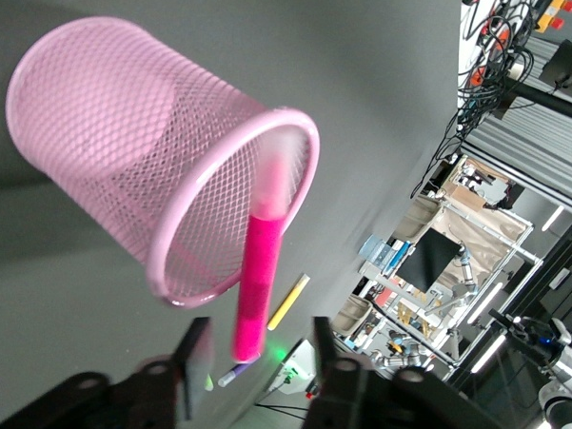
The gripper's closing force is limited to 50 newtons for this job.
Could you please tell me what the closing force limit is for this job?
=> The closing force limit is 50 newtons.
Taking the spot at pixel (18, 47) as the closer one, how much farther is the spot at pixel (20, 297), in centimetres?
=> About 6.9 cm.
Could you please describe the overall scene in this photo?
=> A robot gripper is at the bottom edge of the view, over a grey surface holding a pink mesh container and several pens or markers. A bright pink marker overlaps the container's opening, and a yellow one lies nearby. In the background there are cables, metal frames, robot arms and ceiling-style strip lights.
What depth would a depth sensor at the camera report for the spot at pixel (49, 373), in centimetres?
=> About 26.4 cm.
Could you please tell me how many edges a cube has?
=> A cube has 12 edges.
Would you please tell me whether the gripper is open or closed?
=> The gripper is open, with a wide gap between its two fingers.
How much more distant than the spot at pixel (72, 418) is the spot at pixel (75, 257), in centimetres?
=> About 12.3 cm.
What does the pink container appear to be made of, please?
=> Pink-coated metal mesh
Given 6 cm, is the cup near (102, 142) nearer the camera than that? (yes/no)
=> No.
